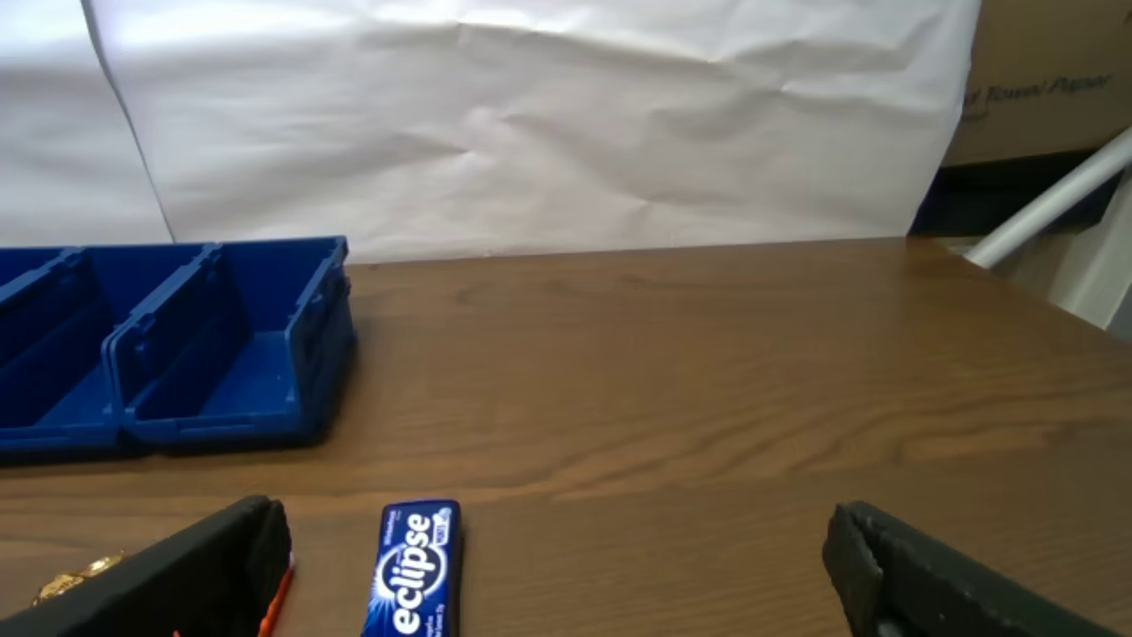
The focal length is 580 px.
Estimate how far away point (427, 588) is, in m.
0.254
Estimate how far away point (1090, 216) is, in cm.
81.9
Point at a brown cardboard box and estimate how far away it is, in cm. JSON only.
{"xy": [1047, 105], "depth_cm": 69.4}
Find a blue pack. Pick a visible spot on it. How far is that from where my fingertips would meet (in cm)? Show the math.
Where the fingertips would meet: at (564, 502), depth ≈ 9.9 cm
Blue pack: at (414, 590), depth ≈ 25.3 cm
Ahead = object depth − fingertip depth = 25.3 − 9.9 = 15.4 cm
Right of the fingertips ≈ -6.5 cm
Down from the fingertips ≈ 8.6 cm
Distance = √(ahead² + right² + down²) = √(15.4² + (-6.5)² + 8.6²) = 18.8 cm
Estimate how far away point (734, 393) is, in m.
0.415
